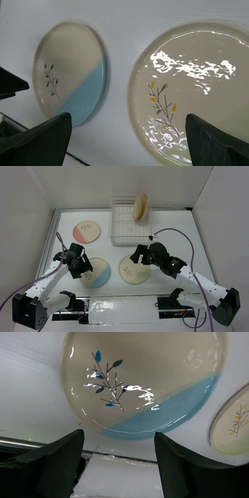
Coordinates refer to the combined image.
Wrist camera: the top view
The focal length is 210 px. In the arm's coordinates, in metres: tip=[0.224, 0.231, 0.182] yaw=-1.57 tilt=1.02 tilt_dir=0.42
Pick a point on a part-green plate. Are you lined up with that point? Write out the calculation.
Part-green plate: pixel (210, 97)
Spot straight below the gripper: (198, 107)
Error right in the picture ≈ 0.016 m
Error up in the picture ≈ 0.014 m
Picture right, in the arm's axes = (cos(yaw), sin(yaw)) = (cos(-1.57), sin(-1.57)) = (0.001, -1.000)
Picture up, in the arm's axes = (-sin(yaw), cos(yaw)) = (1.000, 0.001)
Move = error right * picture right + error up * picture up = 0.016 * (0.001, -1.000) + 0.014 * (1.000, 0.001) = (0.014, -0.016) m
New position = tip + move = (0.224, 0.231) + (0.014, -0.016) = (0.238, 0.215) m
Distance to move = sqrt(0.014^2 + (-0.016)^2) = 0.021 m
Lined up (within 0.02 m)? 0.021 >= 0.02, so no
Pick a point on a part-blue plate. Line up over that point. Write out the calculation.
Part-blue plate: pixel (70, 73)
Spot straight below the gripper: (198, 107)
Error right in the picture ≈ -0.251 m
Error up in the picture ≈ 0.059 m
Picture right, in the arm's axes = (cos(yaw), sin(yaw)) = (cos(-1.57), sin(-1.57)) = (0.001, -1.000)
Picture up, in the arm's axes = (-sin(yaw), cos(yaw)) = (1.000, 0.001)
Move = error right * picture right + error up * picture up = -0.251 * (0.001, -1.000) + 0.059 * (1.000, 0.001) = (0.059, 0.251) m
New position = tip + move = (0.224, 0.231) + (0.059, 0.251) = (0.283, 0.482) m
Distance to move = sqrt(0.059^2 + 0.251^2) = 0.258 m
Lined up to begin with (within 0.02 m)? 0.258 >= 0.02, so no
